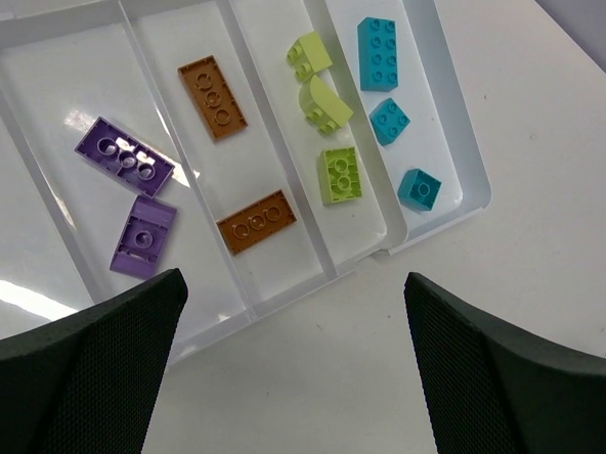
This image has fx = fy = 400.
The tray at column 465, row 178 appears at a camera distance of 42.3 cm.
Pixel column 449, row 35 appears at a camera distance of 43.1 cm.
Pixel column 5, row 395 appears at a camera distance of 6.4 cm.
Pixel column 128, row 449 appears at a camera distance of 10.7 cm.
